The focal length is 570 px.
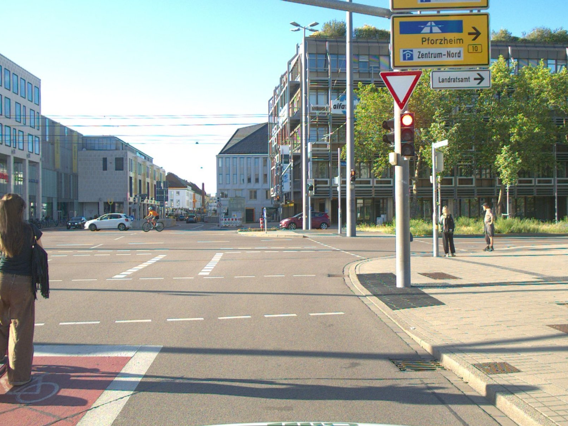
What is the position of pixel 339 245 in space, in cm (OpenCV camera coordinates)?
(232, 127, 2374)

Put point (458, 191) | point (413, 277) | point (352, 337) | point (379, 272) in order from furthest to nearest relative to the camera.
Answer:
point (458, 191)
point (379, 272)
point (413, 277)
point (352, 337)

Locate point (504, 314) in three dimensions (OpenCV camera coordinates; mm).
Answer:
(3113, 1362, 8104)

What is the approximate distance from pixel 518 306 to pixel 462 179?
63314mm

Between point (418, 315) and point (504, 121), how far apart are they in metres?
52.0

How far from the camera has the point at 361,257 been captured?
18.3m

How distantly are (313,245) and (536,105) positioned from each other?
44.1 m

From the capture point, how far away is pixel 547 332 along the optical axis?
6827 millimetres

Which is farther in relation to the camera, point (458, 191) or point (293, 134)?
point (293, 134)

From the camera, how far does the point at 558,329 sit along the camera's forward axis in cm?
698

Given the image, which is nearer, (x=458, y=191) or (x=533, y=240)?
(x=533, y=240)

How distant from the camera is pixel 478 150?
69253 mm

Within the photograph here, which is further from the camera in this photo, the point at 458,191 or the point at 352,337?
the point at 458,191

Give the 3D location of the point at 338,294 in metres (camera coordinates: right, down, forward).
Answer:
(0.99, 1.40, 10.38)

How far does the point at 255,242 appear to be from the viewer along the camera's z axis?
25.7 metres

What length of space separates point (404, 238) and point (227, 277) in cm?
1634

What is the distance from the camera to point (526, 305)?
8.63m

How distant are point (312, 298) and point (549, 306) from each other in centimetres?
373

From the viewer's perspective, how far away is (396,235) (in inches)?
1171

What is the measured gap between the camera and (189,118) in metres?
33.8

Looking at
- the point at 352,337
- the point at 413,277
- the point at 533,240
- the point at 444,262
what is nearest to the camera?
the point at 352,337

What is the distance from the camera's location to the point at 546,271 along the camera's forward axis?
13.3m

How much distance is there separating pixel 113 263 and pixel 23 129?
7121 centimetres
